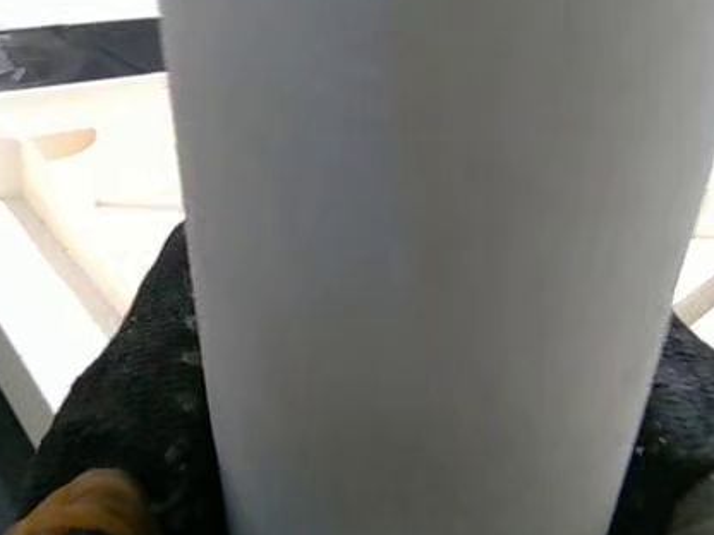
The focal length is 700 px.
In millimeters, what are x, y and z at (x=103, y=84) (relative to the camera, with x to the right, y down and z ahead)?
(-121, -88, 322)

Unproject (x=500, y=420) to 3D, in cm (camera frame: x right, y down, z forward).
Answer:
(1.0, 1.1, 5.2)

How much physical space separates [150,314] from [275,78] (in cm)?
3.1

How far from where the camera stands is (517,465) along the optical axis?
0.053 meters

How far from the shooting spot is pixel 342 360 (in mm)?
51

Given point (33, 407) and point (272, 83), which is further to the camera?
point (33, 407)

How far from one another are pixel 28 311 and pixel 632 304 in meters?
0.241

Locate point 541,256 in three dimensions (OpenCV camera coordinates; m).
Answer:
(0.013, -0.001, 0.050)

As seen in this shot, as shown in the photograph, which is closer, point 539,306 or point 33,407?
point 539,306

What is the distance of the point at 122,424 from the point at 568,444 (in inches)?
1.40

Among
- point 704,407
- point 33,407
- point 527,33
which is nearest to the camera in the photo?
point 527,33

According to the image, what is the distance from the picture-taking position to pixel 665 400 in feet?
0.207

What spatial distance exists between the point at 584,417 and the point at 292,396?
2.2cm

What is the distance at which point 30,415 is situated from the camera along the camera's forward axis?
0.211m

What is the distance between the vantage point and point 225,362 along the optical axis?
5.3 cm

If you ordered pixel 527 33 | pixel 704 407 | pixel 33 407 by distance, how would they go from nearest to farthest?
pixel 527 33
pixel 704 407
pixel 33 407

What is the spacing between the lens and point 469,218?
48 millimetres

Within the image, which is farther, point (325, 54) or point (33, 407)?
point (33, 407)

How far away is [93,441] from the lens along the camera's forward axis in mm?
58

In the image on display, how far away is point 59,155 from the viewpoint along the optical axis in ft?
0.974

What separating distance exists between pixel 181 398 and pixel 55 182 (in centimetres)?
25.7

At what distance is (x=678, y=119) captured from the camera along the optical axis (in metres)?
0.048
